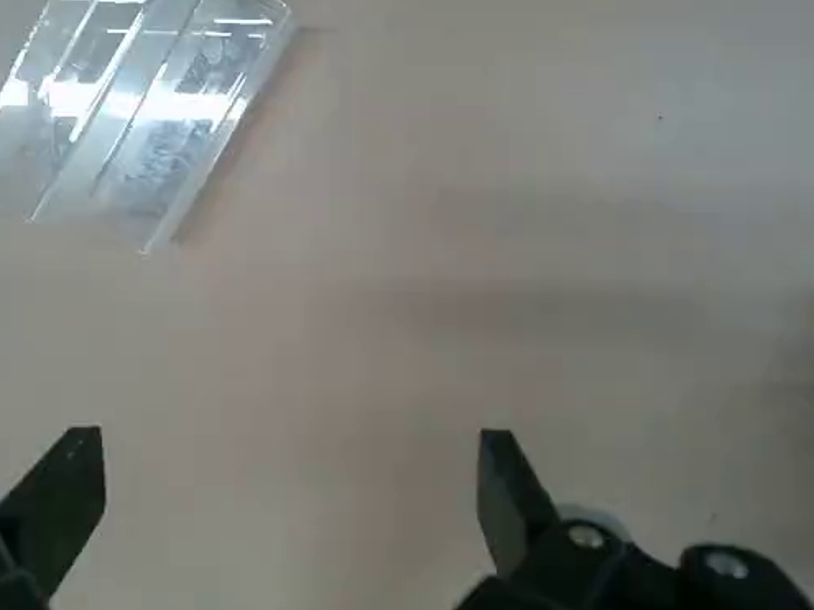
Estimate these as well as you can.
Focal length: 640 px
What is the holder at (61, 115)'s position relative to the fingertips, in the tool frame?
1. right by 19.1cm; down by 9.6cm; forward by 31.6cm
2. left by 19.1cm; up by 9.6cm; forward by 31.6cm
3. left by 19.1cm; down by 9.6cm; forward by 31.6cm
4. right by 19.1cm; up by 9.6cm; forward by 31.6cm
Answer: 2. left by 19.1cm; up by 9.6cm; forward by 31.6cm
